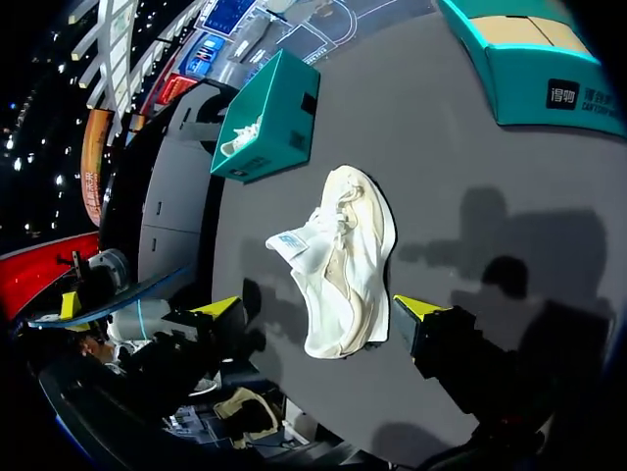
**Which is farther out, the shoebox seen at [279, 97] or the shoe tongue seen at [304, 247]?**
shoebox

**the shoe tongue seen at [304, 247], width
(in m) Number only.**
0.06

